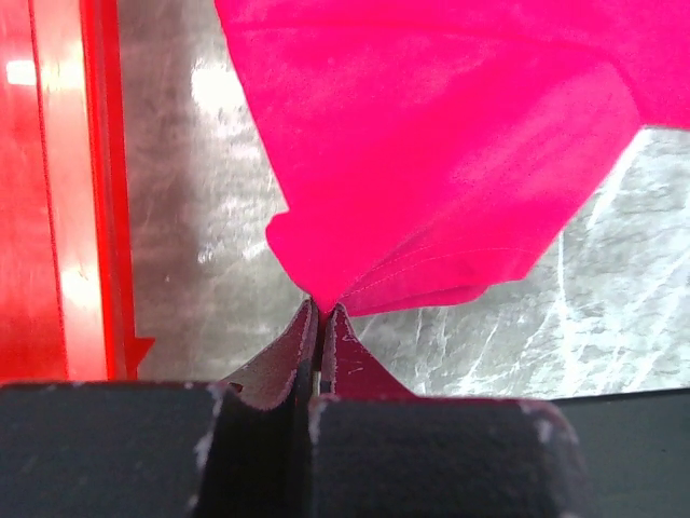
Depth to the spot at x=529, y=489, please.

Close to 3 centimetres.

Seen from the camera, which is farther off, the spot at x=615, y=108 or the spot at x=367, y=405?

The farther one is the spot at x=615, y=108.

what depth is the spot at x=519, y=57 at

The depth is 19 centimetres.

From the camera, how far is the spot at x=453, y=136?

About 19 centimetres.

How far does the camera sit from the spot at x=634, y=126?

Depth: 21 centimetres.

